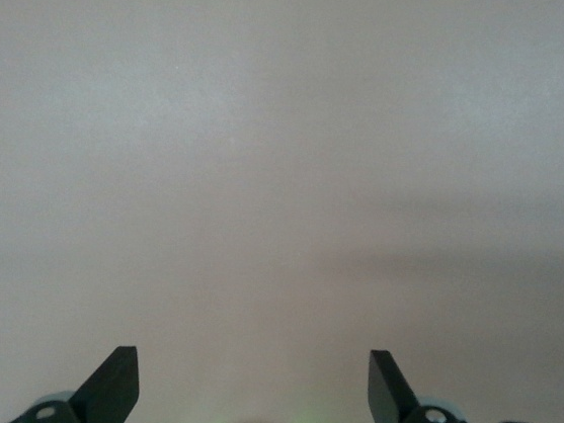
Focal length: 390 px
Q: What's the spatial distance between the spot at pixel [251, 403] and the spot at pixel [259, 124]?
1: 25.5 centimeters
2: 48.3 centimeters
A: 2
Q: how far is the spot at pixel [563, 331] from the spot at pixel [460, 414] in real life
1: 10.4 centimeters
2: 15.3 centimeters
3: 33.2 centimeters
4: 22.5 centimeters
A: 4
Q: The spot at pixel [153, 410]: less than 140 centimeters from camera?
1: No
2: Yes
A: 2
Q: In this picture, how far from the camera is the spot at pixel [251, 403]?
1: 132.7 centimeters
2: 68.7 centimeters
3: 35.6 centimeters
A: 2
